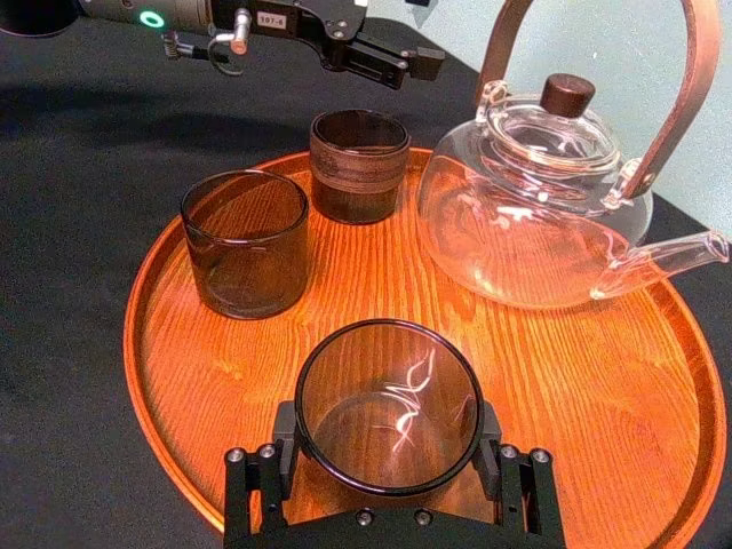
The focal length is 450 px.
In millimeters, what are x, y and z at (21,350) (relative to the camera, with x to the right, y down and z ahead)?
(-181, 36, 232)

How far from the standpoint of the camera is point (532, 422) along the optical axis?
22.7 centimetres

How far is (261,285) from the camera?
243mm

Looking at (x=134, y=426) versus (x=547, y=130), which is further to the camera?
(x=547, y=130)

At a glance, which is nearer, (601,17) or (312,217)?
(312,217)

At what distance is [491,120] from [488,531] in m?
0.23

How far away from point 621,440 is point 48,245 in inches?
14.08

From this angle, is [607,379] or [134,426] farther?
[607,379]

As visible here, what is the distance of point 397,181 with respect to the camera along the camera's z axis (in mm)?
321

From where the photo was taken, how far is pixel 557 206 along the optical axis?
24.3cm

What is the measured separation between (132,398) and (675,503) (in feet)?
0.81

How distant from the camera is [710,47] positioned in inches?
7.38

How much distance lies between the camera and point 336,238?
32.2cm

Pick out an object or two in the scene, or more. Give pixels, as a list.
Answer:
- glass [388,403]

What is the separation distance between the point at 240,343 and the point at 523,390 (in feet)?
0.51

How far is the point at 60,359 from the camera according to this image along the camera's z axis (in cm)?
23.1

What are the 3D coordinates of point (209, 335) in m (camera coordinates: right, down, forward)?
(-0.087, 0.030, 0.246)

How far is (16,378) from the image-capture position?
0.22m
